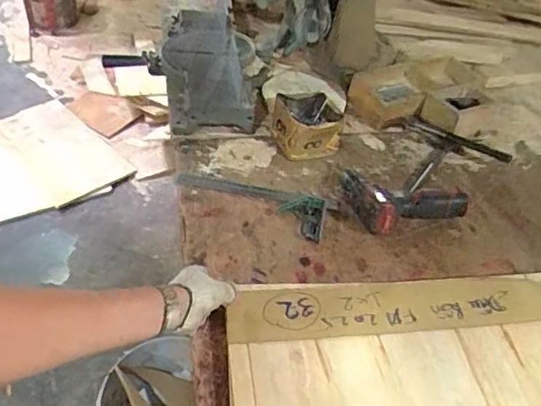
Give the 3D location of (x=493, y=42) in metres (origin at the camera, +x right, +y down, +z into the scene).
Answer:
(0.507, -0.365, 1.212)

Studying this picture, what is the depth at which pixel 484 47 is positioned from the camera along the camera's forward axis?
120.3 centimetres

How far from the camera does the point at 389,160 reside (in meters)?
1.01

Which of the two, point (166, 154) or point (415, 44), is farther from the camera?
point (166, 154)

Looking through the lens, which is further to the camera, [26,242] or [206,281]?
[26,242]

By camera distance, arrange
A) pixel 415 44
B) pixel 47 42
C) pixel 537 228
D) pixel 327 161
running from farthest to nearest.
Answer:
1. pixel 47 42
2. pixel 415 44
3. pixel 327 161
4. pixel 537 228

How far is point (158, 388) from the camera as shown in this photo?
124.8 centimetres

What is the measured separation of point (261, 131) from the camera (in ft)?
3.48

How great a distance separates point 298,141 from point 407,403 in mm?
504

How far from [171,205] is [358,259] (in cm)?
113.1

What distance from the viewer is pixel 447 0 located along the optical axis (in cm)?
119.9

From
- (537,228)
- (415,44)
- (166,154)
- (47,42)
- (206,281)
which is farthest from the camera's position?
(47,42)

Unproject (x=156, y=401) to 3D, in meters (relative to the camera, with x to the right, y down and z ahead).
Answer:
(-0.266, 0.464, 1.246)

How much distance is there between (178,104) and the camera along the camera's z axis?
1.09 m

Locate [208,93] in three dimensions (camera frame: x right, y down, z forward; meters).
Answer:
(-0.123, -0.218, 1.059)

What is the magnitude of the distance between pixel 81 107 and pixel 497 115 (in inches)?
71.16

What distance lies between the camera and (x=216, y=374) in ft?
2.21

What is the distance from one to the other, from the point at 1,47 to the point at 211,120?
202.8cm

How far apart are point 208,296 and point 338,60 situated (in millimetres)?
681

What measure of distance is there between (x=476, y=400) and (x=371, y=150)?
506 millimetres

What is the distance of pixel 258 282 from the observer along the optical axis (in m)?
0.78

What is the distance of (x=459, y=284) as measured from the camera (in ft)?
2.54
